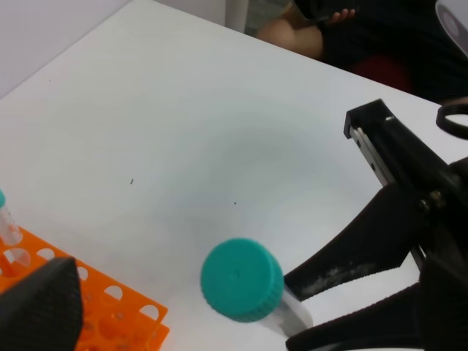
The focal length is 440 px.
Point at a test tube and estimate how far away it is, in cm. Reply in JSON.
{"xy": [244, 288], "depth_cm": 10.3}
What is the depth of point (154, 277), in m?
0.353
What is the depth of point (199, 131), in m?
0.466
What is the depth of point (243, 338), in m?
0.329
